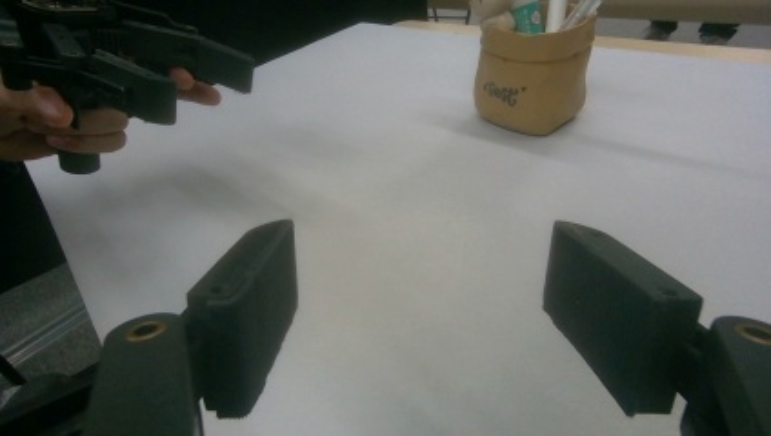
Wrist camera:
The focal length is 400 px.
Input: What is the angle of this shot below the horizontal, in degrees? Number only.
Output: 40
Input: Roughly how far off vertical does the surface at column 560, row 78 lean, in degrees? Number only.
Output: 2
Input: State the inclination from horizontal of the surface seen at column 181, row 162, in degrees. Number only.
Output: 0
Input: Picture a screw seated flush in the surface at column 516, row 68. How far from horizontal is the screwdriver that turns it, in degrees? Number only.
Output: 2
